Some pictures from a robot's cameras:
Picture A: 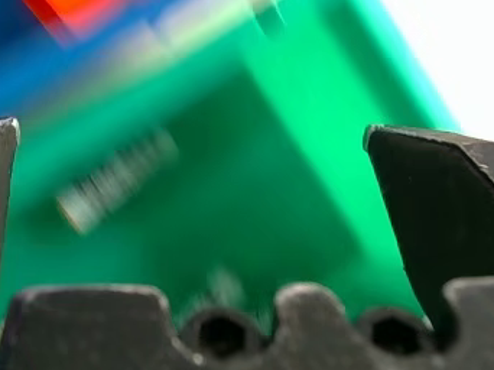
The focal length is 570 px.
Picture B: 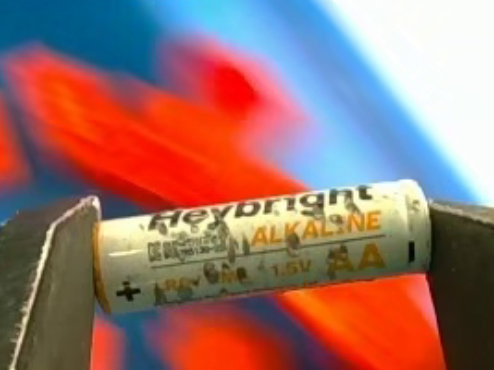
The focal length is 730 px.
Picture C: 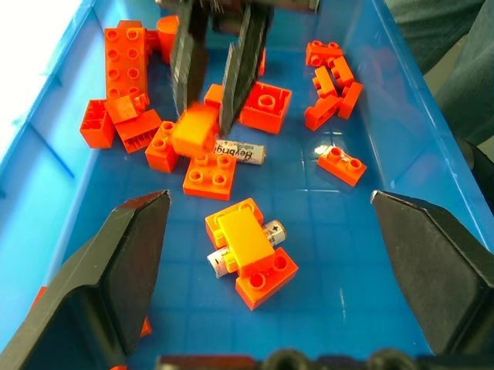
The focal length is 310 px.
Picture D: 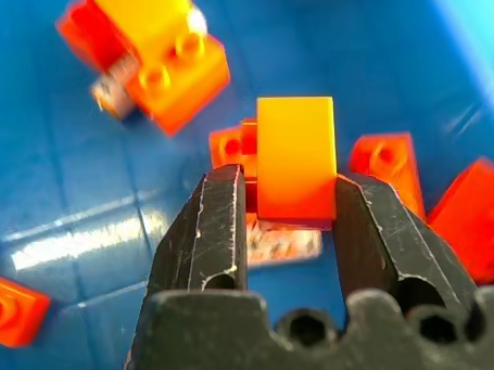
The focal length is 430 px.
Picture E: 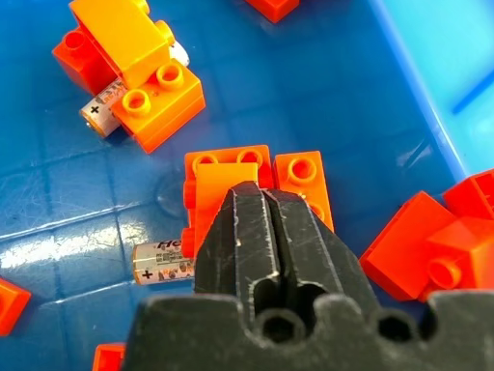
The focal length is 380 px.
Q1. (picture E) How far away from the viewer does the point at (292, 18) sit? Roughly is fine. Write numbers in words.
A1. Seventeen centimetres

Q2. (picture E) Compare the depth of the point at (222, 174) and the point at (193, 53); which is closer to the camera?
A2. The point at (222, 174)

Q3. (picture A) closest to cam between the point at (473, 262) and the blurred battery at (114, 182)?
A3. The point at (473, 262)

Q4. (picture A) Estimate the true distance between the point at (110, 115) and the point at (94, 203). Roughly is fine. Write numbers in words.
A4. Four centimetres

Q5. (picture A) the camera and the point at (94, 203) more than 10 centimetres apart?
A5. Yes

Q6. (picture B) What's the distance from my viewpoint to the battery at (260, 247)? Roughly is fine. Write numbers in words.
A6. Ten centimetres

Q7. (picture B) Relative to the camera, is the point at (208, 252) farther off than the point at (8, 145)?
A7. No

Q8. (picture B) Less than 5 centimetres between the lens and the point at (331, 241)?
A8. No

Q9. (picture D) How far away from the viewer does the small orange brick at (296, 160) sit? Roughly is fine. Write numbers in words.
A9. Ten centimetres

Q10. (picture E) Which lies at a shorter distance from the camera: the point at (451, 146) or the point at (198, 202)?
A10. The point at (198, 202)

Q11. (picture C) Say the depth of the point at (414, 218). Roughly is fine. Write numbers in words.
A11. Eight centimetres

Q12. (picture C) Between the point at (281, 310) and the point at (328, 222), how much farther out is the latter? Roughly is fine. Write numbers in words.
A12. Three centimetres

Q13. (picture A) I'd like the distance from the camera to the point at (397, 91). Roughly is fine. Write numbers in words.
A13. Seventeen centimetres

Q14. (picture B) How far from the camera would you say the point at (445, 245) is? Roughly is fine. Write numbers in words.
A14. Ten centimetres

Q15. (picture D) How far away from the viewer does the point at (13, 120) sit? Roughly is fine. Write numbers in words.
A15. Sixteen centimetres

